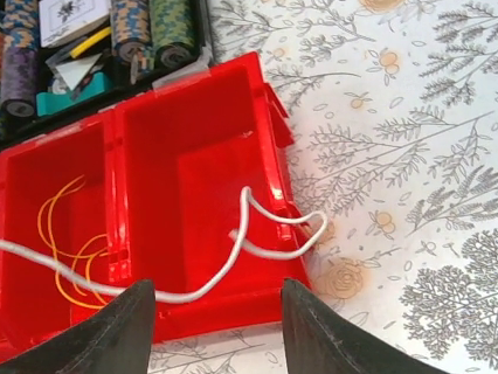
Distance from the fingertips to the red tray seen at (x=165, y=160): twenty-six centimetres.
